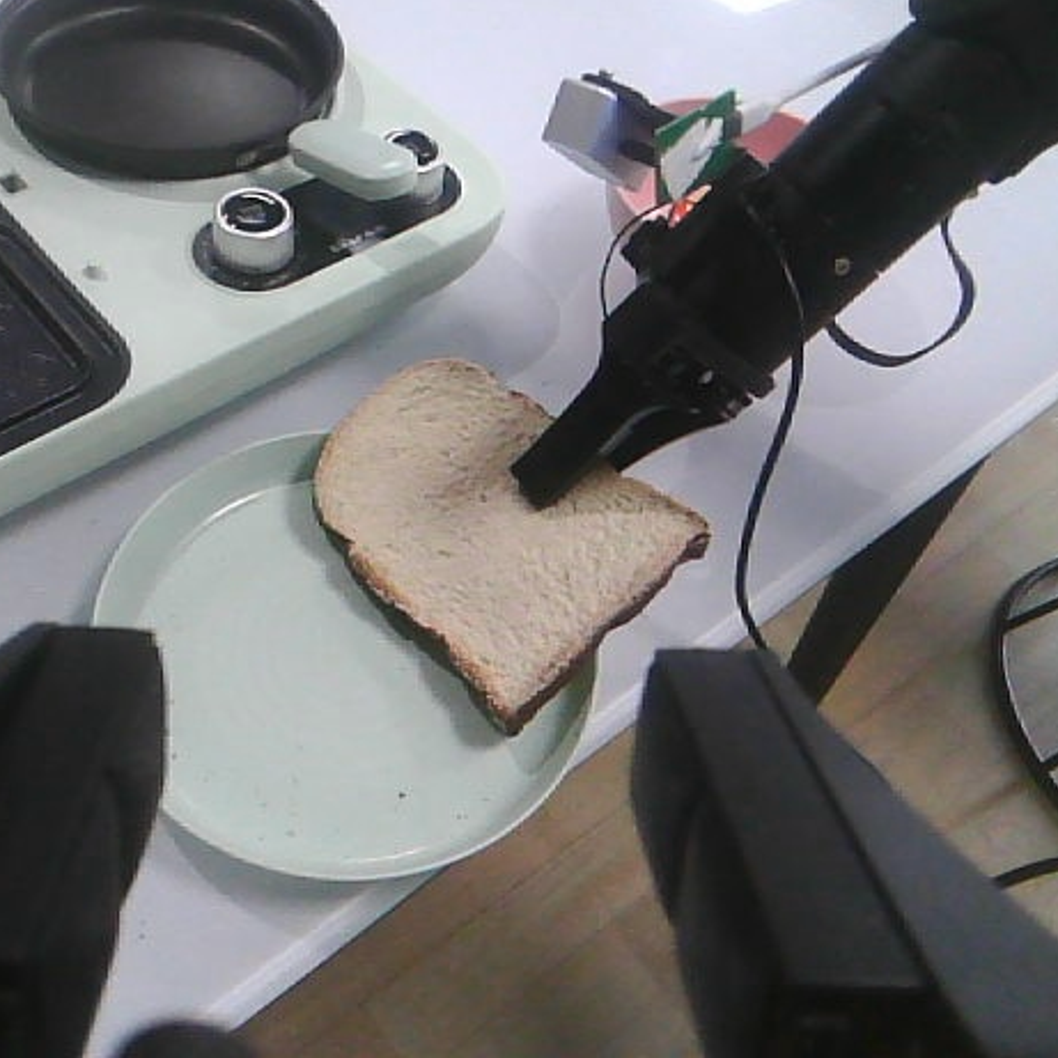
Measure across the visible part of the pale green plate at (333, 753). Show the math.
Real size ≈ 17.4 cm
Edge pixels: (133, 530), (494, 839)
Apparent size = √((494 - 133)² + (839 - 530)²) = 475 px
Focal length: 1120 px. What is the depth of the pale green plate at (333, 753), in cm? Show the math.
Distance = focal length · real size / apparent size = 1120 · 17.4 / 475 = 41.0 cm
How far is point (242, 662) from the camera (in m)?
0.415
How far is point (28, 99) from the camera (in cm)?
51.5
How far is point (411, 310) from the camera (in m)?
0.550
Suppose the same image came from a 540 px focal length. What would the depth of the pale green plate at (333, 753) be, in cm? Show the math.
Distance = focal length · real size / apparent size = 540 · 17.4 / 475 = 19.8 cm
